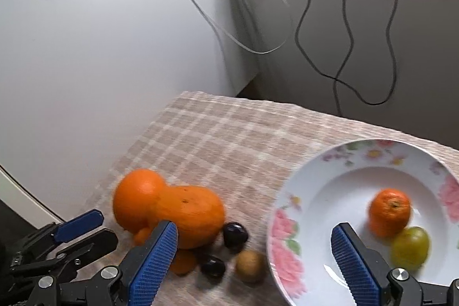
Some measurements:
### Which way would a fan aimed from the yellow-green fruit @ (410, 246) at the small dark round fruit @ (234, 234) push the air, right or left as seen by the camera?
left

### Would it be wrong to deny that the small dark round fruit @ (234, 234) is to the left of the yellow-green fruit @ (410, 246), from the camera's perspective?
yes

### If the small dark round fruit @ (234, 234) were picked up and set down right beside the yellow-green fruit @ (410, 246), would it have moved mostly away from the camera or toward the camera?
toward the camera

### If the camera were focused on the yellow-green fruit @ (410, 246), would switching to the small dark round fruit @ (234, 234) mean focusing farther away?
yes

